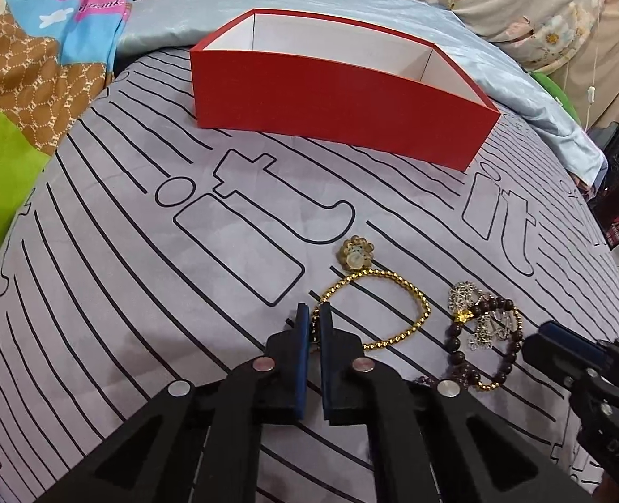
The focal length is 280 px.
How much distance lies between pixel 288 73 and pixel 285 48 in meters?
0.184

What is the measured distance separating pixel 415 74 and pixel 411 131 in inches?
7.33

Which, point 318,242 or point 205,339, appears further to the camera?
point 318,242

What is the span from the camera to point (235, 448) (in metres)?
0.048

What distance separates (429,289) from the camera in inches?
5.74

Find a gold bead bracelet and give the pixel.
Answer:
(396, 306)

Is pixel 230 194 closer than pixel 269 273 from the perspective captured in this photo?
No

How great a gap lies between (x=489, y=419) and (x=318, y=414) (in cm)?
7.6

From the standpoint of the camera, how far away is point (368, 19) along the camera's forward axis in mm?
361

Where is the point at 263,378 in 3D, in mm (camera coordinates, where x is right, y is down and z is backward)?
(-13, 37, -73)

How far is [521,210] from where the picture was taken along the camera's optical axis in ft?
0.645

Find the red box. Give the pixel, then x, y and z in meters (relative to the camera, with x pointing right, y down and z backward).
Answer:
(340, 96), at (0.020, -0.101, -0.159)

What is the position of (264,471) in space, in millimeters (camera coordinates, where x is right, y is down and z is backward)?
(-20, 95, -90)

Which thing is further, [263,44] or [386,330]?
[263,44]

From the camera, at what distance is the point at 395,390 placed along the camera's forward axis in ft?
0.217

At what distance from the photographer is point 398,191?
17.8 centimetres

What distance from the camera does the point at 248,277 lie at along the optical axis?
13.4cm

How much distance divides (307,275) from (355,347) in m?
0.055

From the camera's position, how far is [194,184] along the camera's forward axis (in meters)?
0.157
